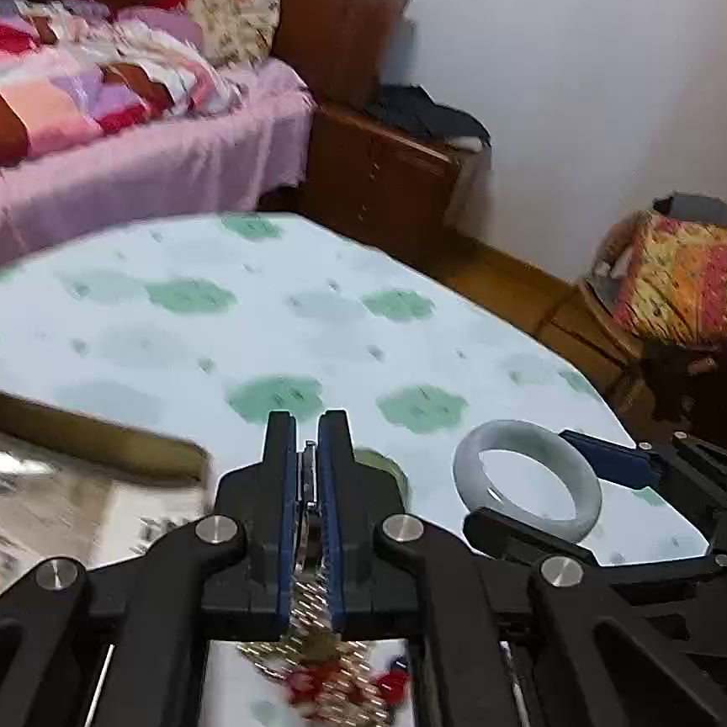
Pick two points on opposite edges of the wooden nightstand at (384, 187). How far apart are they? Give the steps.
True size ~ 49.8 cm
Edges: (308, 159), (446, 210)
Size in the image = sqrt((446 - 308)**2 + (210 - 159)**2) = 147 px
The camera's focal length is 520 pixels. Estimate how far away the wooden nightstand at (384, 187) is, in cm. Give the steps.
Depth = focal length * true size / size in the image = 520 * 49.8 / 147 = 176.2 cm
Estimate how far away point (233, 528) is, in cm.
7.5
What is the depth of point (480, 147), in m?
1.641
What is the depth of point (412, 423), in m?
0.355
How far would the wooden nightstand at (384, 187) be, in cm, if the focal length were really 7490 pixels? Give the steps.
Depth = focal length * true size / size in the image = 7490 * 49.8 / 147 = 2537.4 cm
